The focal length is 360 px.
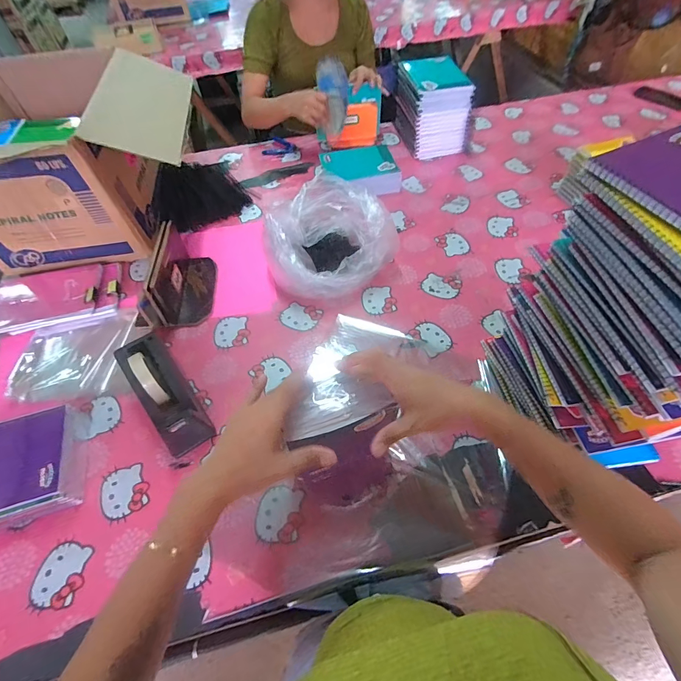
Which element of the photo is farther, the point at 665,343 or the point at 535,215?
the point at 535,215

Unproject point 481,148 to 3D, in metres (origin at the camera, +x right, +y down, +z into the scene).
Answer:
(0.442, -0.602, 1.142)

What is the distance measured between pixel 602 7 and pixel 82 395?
2717 millimetres

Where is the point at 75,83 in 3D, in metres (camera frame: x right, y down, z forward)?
(-0.796, -0.773, 1.096)

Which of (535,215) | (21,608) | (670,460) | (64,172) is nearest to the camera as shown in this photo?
(21,608)

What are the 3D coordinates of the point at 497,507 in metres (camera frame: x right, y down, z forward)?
(0.245, 0.259, 0.566)

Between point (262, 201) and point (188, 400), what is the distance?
25.21 inches

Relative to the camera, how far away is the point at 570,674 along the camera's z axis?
214 millimetres

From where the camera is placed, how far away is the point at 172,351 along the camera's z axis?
753 mm

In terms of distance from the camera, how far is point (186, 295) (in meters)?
0.822

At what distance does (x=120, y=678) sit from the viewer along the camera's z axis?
0.292 meters

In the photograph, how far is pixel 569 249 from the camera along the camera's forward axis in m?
0.424

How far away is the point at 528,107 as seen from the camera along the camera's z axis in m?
1.278

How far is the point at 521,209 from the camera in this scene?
0.975 metres

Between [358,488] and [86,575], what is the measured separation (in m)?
0.419

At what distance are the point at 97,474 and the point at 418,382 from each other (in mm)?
570

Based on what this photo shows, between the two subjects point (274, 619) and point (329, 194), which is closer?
point (274, 619)

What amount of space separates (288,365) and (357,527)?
31.7 centimetres

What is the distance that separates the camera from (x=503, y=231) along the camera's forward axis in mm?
916

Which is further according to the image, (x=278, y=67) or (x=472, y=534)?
(x=278, y=67)

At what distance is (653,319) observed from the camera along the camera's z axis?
333mm

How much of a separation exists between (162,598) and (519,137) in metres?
1.433

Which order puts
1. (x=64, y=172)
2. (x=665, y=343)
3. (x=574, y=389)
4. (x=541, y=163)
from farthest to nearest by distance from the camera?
(x=541, y=163), (x=64, y=172), (x=574, y=389), (x=665, y=343)
